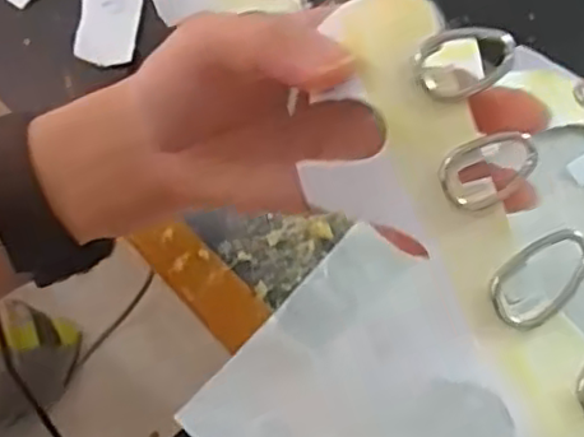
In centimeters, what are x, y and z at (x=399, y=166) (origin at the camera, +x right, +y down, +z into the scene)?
(3.1, -1.5, 21.7)

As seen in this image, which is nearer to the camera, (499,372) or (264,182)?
(499,372)

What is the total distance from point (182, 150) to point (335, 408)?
13.7cm

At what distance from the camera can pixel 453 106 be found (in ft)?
0.705

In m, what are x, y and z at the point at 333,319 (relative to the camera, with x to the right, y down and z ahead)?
(0.020, 0.047, 0.363)

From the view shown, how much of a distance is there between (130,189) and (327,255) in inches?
4.75

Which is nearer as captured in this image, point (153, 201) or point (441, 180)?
point (441, 180)

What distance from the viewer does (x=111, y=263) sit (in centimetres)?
143.0

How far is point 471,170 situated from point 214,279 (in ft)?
0.642

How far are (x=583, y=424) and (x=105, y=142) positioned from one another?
190 mm

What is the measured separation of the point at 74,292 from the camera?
1.450 metres

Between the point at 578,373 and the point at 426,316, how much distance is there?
0.454 ft

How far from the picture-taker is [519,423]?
219mm

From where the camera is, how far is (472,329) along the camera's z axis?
0.727ft

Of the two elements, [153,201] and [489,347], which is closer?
[489,347]

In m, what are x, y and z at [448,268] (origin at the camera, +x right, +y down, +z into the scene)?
(0.045, 0.014, 0.221)

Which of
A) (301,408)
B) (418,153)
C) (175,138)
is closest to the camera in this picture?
(418,153)

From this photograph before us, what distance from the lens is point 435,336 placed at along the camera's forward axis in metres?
0.348

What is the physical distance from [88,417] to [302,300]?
34.15 inches

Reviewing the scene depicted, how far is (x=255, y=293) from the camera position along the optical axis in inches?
14.84

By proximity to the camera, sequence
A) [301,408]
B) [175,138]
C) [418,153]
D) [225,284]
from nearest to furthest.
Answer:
[418,153] → [175,138] → [301,408] → [225,284]

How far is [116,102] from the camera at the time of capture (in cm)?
28.6

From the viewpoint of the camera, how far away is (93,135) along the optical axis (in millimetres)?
294
